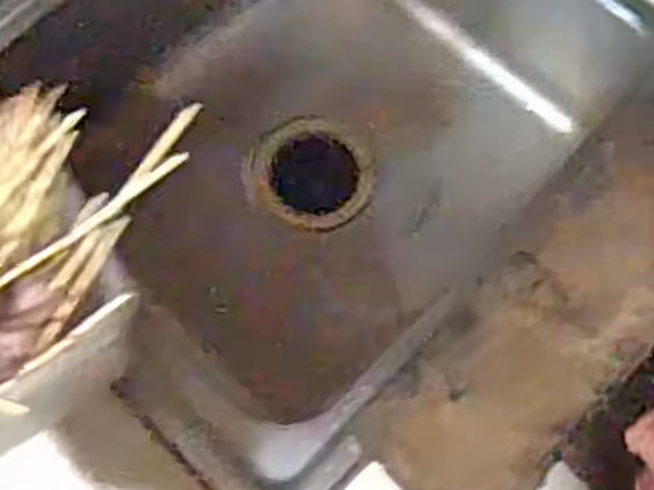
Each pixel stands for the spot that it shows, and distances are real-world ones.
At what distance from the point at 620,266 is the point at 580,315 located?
0.041m

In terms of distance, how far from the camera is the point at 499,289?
0.645 metres

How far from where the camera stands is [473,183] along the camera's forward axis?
85.5 cm

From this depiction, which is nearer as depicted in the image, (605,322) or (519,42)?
(605,322)

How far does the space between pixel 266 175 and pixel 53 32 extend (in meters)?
0.211

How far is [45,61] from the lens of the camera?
0.747 meters

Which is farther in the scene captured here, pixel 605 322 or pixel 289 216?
pixel 289 216

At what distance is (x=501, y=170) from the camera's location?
85.3cm

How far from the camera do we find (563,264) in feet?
2.110

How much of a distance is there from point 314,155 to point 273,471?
324 mm

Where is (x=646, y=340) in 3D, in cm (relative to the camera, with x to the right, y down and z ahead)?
(19.9, 5.8, 63.4)

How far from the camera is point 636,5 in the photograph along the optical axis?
2.360ft

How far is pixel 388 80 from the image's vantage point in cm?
87.9

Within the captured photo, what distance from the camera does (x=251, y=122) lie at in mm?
852

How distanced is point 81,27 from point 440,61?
31.1 centimetres

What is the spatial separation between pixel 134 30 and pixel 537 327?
40.0cm

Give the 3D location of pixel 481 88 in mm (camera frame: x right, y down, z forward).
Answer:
(136, -138, 871)

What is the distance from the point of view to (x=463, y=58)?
87.8 centimetres

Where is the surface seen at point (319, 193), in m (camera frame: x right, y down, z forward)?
(-0.006, -0.044, 0.854)

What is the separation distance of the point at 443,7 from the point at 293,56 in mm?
143
